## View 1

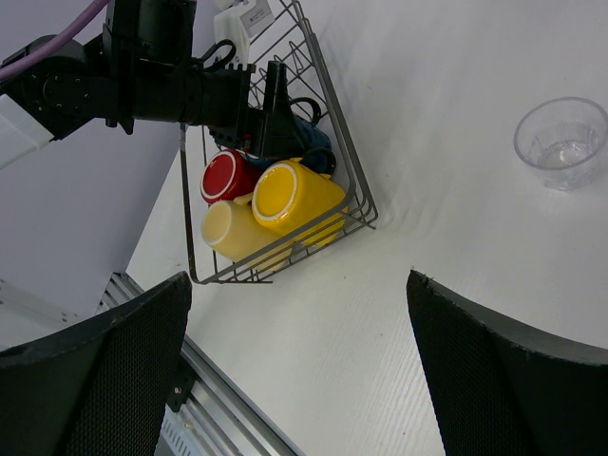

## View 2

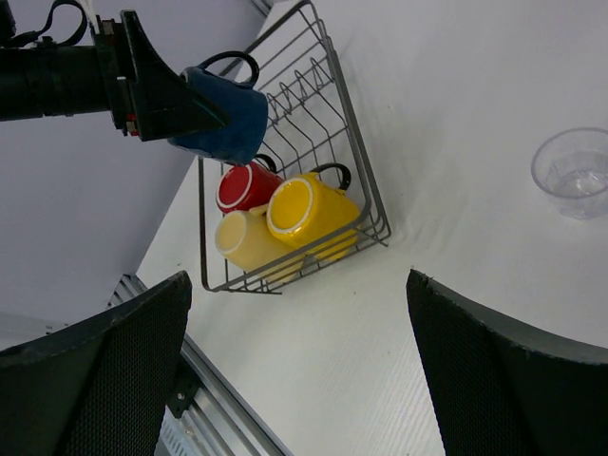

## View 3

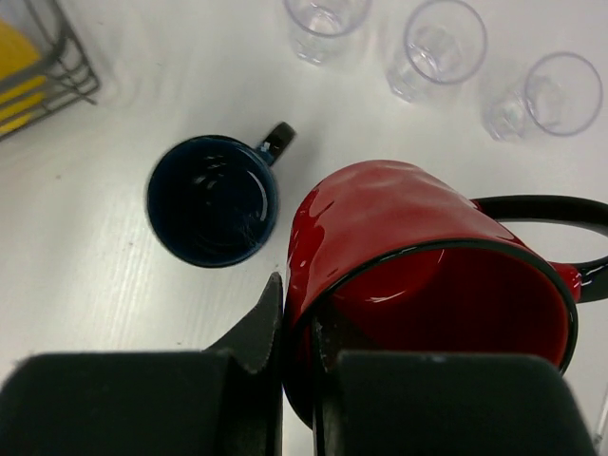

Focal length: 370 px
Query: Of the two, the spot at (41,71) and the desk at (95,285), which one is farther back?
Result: the desk at (95,285)
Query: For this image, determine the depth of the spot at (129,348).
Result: 33.0 centimeters
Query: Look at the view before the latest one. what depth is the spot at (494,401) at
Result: 8.2 centimeters
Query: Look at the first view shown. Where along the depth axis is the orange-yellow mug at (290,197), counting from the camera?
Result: 40.9 centimeters
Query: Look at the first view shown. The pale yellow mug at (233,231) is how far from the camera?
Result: 43.4 centimeters
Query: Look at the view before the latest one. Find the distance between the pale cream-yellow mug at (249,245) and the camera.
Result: 44.3 centimeters
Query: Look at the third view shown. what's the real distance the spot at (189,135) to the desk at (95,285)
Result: 15.6 centimeters
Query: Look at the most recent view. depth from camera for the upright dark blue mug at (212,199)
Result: 32.4 centimeters
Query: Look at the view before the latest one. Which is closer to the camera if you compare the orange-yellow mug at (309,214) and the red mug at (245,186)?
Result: the orange-yellow mug
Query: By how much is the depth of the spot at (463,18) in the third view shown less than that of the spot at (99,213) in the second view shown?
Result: 46.1 centimeters
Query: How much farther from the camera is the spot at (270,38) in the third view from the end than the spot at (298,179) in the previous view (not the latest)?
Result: 28.4 centimeters
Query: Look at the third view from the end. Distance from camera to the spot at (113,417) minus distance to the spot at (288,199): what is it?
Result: -32.2 centimeters
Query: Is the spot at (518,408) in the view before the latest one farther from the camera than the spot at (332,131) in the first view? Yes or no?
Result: no
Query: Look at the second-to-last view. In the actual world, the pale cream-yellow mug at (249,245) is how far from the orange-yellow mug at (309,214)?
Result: 8.7 centimeters
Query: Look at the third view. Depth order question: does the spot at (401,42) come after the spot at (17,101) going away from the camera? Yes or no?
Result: yes
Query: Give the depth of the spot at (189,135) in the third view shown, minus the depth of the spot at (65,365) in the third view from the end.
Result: 25.7 centimeters
